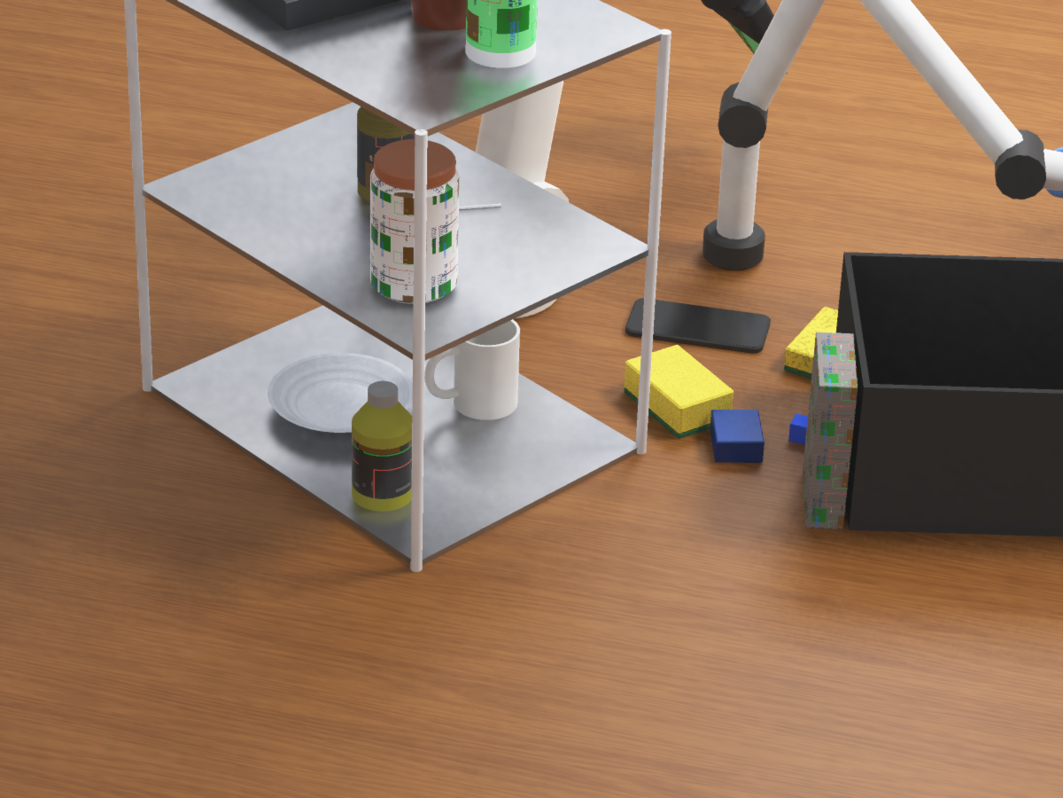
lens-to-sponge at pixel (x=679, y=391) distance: 3.19 m
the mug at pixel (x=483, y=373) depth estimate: 3.16 m
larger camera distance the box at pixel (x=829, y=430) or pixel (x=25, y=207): pixel (x=25, y=207)
